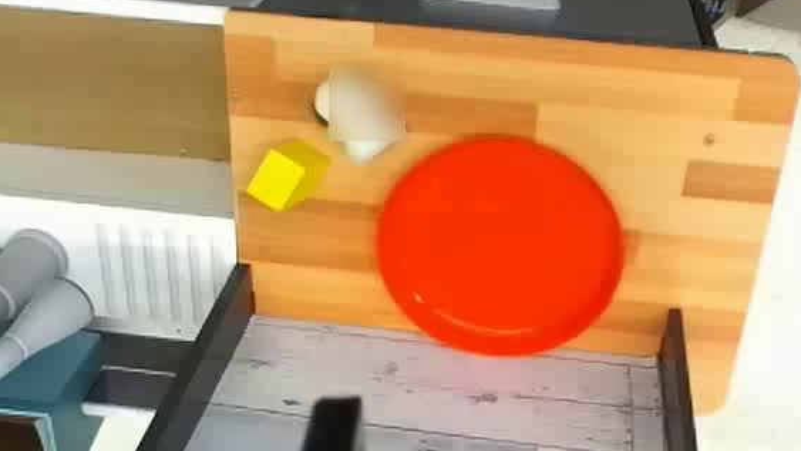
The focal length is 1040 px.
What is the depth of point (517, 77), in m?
0.709
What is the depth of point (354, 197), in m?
0.768
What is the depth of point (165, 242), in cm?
80.4
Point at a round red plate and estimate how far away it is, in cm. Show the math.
Location: (501, 245)
Edge pixels: (374, 246), (626, 246)
Size in the image = 626 - 374 = 252 px
Real size ~ 18.5 cm
Depth = focal length * real size / size in the image = 1040 * 18.5 / 252 = 76.3 cm
